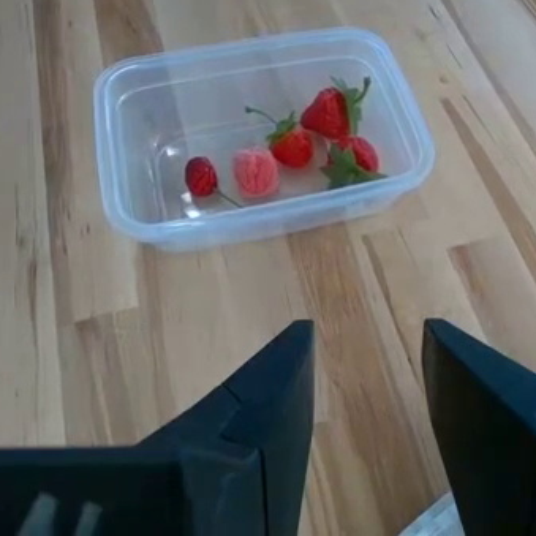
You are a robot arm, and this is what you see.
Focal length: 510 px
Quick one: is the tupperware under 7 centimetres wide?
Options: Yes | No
No
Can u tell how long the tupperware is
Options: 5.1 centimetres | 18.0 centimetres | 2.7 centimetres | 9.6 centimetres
18.0 centimetres
